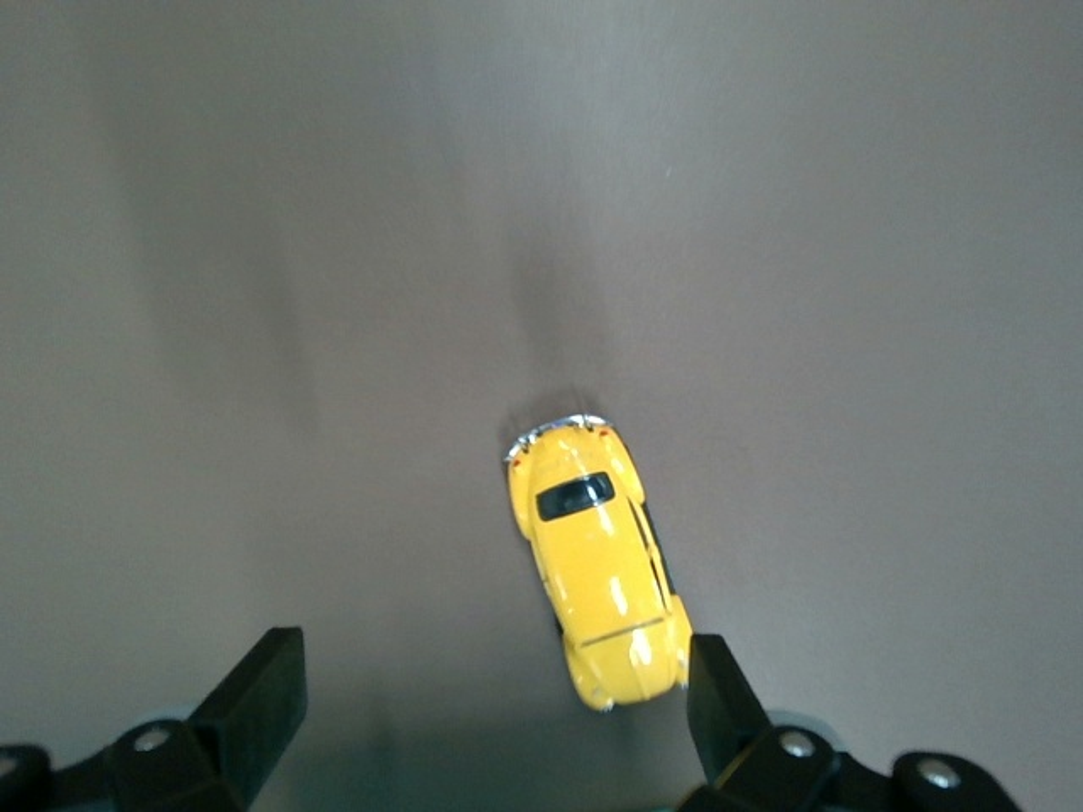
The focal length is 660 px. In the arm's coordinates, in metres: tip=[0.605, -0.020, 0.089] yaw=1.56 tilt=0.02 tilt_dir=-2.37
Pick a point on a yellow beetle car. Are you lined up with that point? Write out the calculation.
Yellow beetle car: pixel (584, 523)
Going straight down, the gripper lands at: (517, 545)
Offset right in the picture: about 0.023 m
Offset up in the picture: about 0.017 m
Picture right, in the arm's axes = (cos(yaw), sin(yaw)) = (cos(1.56), sin(1.56)) = (0.011, 1.000)
Picture up, in the arm's axes = (-sin(yaw), cos(yaw)) = (-1.000, 0.011)
Move = offset right * picture right + offset up * picture up = 0.023 * (0.011, 1.000) + 0.017 * (-1.000, 0.011) = (-0.017, 0.023) m
Target = tip + move = (0.605, -0.020) + (-0.017, 0.023) = (0.588, 0.003) m
Distance to move = sqrt((-0.017)^2 + 0.023^2) = 0.029 m
Lined up (within 0.02 m)? 0.029 >= 0.02, so no
